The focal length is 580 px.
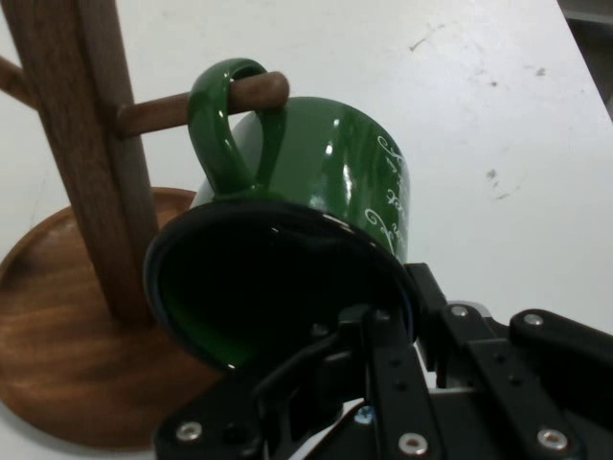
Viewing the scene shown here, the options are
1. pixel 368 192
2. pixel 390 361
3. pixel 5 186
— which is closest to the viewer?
pixel 390 361

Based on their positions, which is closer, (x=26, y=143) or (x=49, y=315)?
(x=49, y=315)

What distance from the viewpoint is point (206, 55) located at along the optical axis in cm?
43.7

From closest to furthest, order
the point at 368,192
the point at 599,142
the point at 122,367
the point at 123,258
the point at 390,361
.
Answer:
the point at 390,361
the point at 368,192
the point at 123,258
the point at 122,367
the point at 599,142

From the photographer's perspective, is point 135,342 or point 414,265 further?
point 135,342

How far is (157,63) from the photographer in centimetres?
42.2

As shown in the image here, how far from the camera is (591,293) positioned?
345 mm

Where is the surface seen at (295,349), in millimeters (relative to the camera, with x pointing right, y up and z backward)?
(-3, -29, -140)

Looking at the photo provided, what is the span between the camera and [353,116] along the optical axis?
0.665ft

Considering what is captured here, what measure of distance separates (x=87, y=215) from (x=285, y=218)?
90mm

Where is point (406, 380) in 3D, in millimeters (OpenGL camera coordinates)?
(19, -29, -112)

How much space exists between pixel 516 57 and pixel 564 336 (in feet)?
1.32

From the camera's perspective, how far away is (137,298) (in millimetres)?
252

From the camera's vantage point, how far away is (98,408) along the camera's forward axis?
0.24 meters

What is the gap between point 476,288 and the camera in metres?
0.34

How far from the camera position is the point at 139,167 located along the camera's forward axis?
0.21 m

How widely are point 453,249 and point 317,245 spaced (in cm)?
14.2

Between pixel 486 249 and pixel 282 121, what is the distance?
20.8cm

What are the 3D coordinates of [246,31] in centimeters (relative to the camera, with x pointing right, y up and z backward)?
(-4.8, 15.7, -46.1)

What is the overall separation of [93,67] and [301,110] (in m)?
0.07

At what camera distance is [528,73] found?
0.47m

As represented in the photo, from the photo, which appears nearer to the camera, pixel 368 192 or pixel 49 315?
pixel 368 192

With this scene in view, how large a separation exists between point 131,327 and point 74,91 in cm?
13.1
